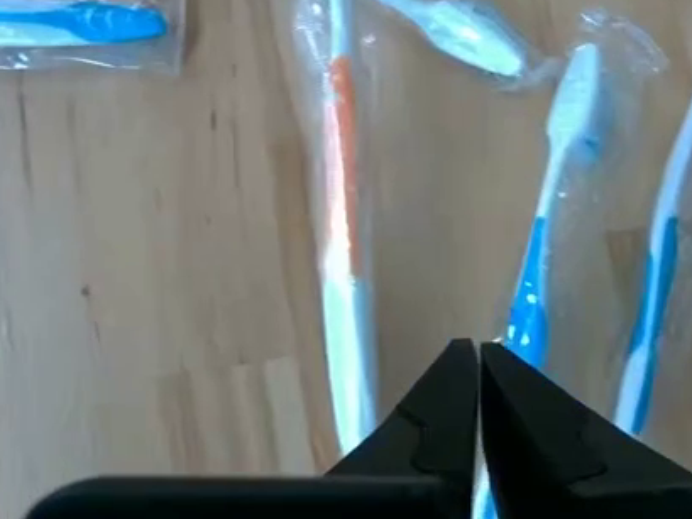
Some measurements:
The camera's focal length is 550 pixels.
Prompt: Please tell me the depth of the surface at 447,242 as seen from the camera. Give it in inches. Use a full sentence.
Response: The surface at 447,242 lies at roughly 6.3 inches from the camera.

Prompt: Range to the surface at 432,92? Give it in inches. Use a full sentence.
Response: Measured from the camera, the surface at 432,92 is 6.6 inches away.

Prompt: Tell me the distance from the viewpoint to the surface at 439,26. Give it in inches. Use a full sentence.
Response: From where the picture was taken, the surface at 439,26 is about 6.7 inches away.

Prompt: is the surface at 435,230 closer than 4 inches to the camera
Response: No

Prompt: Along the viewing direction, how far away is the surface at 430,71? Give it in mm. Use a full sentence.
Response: From the viewpoint of this photo, the surface at 430,71 is 168 millimetres away.

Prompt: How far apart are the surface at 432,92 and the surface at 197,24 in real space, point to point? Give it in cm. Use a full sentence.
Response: The distance separating the surface at 432,92 and the surface at 197,24 is roughly 7.6 centimetres.

